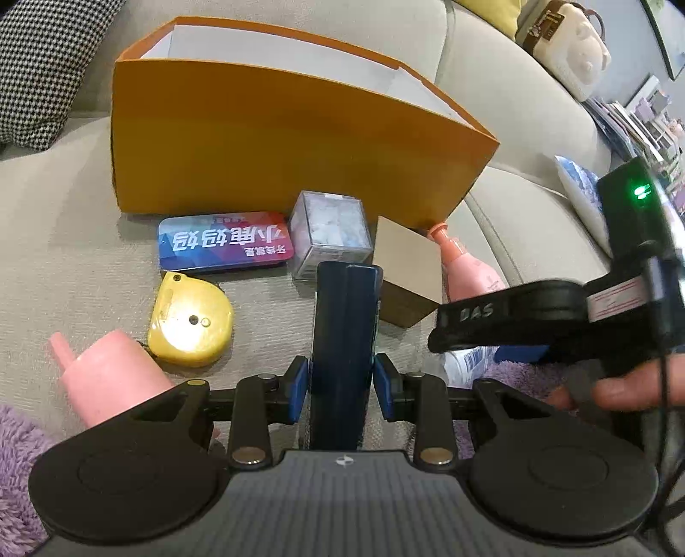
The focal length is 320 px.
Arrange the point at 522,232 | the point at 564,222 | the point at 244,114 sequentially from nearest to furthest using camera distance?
the point at 244,114 → the point at 522,232 → the point at 564,222

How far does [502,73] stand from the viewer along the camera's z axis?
467 mm

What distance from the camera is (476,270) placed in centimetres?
25.5

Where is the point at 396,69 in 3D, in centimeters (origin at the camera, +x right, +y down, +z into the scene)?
(6.6, -27.8, 34.2)

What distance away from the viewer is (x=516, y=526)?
37 mm

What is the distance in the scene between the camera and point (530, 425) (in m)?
0.06

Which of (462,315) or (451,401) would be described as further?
(462,315)

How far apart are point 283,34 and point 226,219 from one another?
0.24 m

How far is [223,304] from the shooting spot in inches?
6.65

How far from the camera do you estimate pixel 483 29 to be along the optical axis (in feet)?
1.35

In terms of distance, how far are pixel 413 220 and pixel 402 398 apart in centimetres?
21.1

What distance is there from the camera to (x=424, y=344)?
0.24m

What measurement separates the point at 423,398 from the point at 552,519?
0.05 metres

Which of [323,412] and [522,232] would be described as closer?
[323,412]

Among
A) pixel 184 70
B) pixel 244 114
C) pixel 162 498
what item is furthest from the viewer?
pixel 244 114

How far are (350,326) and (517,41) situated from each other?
894mm

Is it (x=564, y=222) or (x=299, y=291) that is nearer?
(x=299, y=291)

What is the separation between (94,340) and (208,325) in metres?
0.08

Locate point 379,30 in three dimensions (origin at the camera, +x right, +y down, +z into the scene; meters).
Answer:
(0.051, -0.369, 0.354)

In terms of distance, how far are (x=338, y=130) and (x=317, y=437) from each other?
17.3 centimetres

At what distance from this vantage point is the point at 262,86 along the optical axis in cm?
14.5

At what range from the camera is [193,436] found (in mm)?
66

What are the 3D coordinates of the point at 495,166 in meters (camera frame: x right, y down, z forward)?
(0.327, -0.254, 0.604)
